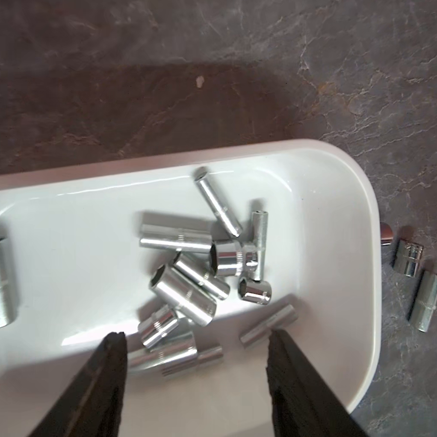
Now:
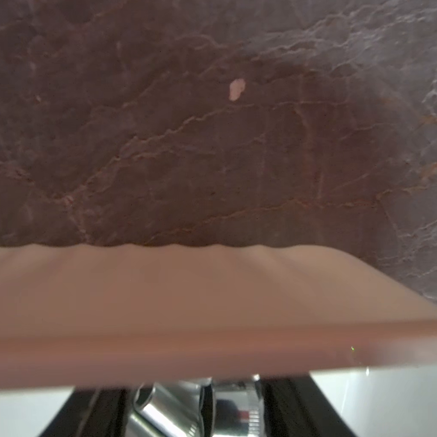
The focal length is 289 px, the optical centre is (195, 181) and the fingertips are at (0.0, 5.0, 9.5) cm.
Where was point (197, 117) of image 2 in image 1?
[182, 98]
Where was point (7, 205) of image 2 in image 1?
[90, 159]
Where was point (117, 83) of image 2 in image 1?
[140, 87]
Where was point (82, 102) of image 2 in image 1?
[123, 99]
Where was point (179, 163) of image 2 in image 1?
[176, 124]
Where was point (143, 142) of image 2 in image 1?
[156, 115]
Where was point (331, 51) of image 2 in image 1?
[244, 55]
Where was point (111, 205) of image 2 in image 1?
[144, 152]
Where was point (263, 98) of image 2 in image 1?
[214, 84]
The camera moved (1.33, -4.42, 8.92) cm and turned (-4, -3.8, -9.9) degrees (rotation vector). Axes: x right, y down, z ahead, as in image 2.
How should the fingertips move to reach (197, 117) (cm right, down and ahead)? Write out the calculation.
In image 1: (182, 98)
Lens distortion: small, but non-square pixels can throw off triangulation
Estimated depth ~ 10.1 cm
Right of the camera ~ 0.0 cm
Down from the camera ~ -2.1 cm
Offset = (right, down, depth) - fingertips = (0.0, -2.1, 10.1) - (0.0, 5.0, 9.5) = (0.0, -7.1, 0.6) cm
Would the fingertips close on that exact spot? no
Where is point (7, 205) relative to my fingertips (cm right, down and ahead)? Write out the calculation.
In image 1: (90, 159)
Lens distortion: small
Without the rotation = (90, 159) rotated by (4, 3.8, 9.9) degrees = (117, 123)
Disparity in x = 117 - 7 = 110 px
Pixels from centre = 117 - 195 = -78 px
Depth = (focal length * move right - pixels from centre * move ahead) / disparity = (289 * 1.33 - (-78) * 8.92) / 110 = (384.37 - (-695.76)) / 110 = 1080.13 / 110 = 9.8 cm
Right of the camera = (x - centre x) * depth / focal length = (7 - 195) * 9.8 / 289 = -6.4 cm
Down from the camera = (y - centre y) * depth / focal length = (205 - 181) * 9.8 / 289 = 0.8 cm
Offset = (right, down, depth) - fingertips = (-6.4, 0.8, 9.8) - (0.0, 5.0, 9.5) = (-6.4, -4.2, 0.3) cm
Would the fingertips close on that exact spot? no
